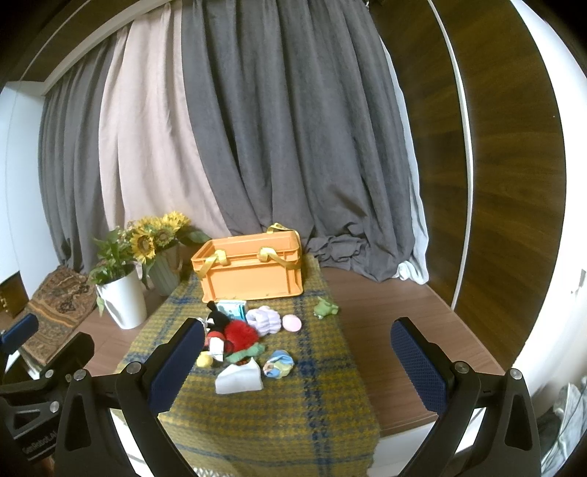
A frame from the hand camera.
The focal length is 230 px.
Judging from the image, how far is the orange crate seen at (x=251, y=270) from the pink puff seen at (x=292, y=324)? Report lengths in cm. 19.0
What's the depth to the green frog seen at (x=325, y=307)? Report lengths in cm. 51.0
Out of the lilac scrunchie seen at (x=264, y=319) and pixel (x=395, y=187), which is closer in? lilac scrunchie seen at (x=264, y=319)
